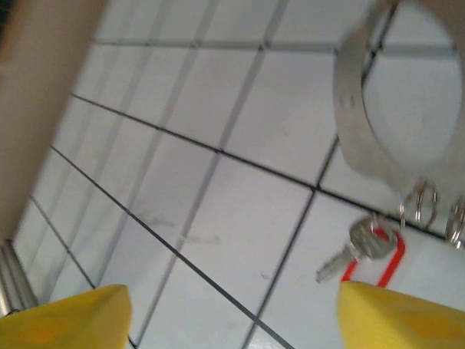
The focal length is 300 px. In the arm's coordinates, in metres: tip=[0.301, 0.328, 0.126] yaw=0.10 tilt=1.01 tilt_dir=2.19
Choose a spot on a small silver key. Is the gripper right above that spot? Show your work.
Small silver key: at (355, 247)
Spot straight below the gripper: (354, 299)
Error right in the picture ≈ 0.006 m
Error up in the picture ≈ 0.029 m
Picture right, in the arm's axes = (cos(yaw), sin(yaw)) = (cos(0.10), sin(0.10)) = (0.995, 0.100)
Picture up, in the arm's axes = (-sin(yaw), cos(yaw)) = (-0.100, 0.995)
Move = error right * picture right + error up * picture up = 0.006 * (0.995, 0.100) + 0.029 * (-0.100, 0.995) = (0.003, 0.029) m
Target = tip + move = (0.301, 0.328) + (0.003, 0.029) = (0.304, 0.357) m
Distance to move = sqrt(0.003^2 + 0.029^2) = 0.029 m
Lined up (within 0.02 m)? 0.029 >= 0.02, so no
